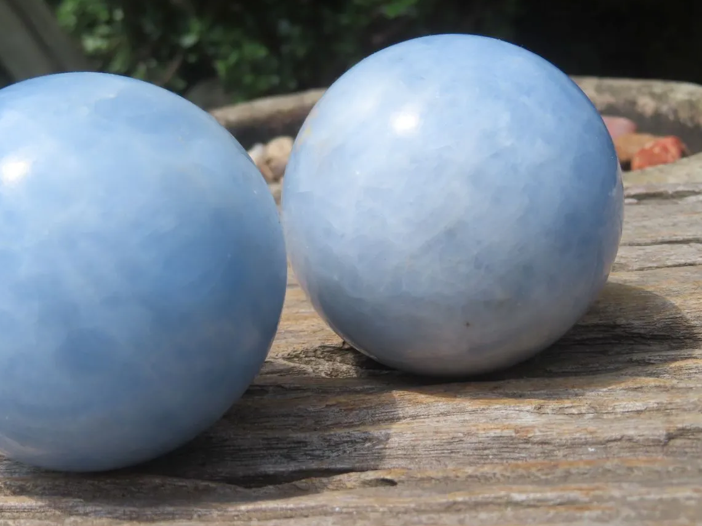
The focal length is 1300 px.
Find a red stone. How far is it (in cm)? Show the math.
Position in the image: (658, 152)
Opposite edges: (630, 164), (683, 144)
Size in the image = √((683 − 630)² + (164 − 144)²) = 57 px
Physical size ≈ 2.2 cm
Depth = focal length × physical size / size in the image = 1300 × 2.2 / 57 = 50.2 cm
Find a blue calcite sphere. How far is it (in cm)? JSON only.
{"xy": [85, 271], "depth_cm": 27.1}
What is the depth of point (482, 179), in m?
0.297
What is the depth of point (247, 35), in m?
0.650
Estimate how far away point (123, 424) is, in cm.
28.0
